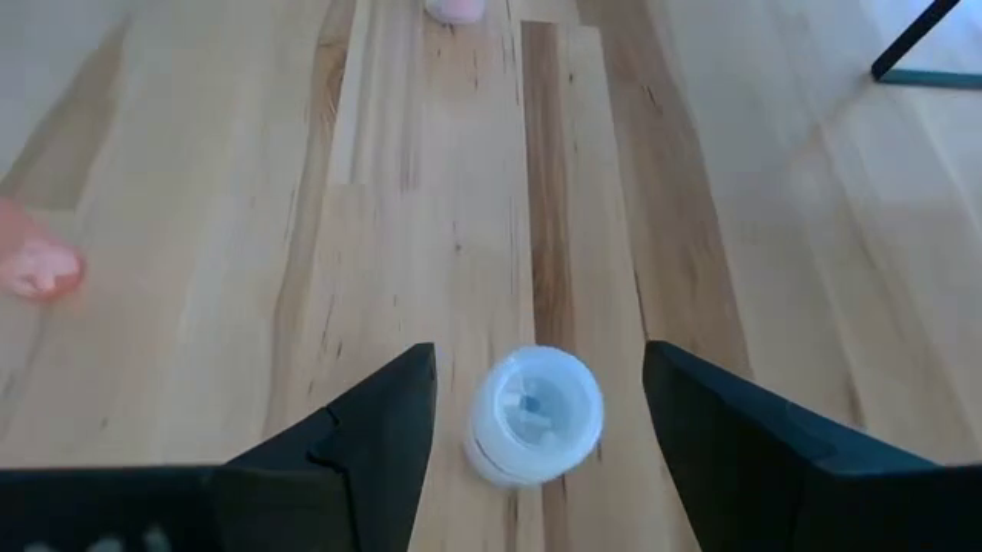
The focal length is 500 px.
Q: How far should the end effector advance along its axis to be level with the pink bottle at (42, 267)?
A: Something like 7.7 centimetres.
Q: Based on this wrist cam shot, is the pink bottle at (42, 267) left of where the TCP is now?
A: yes
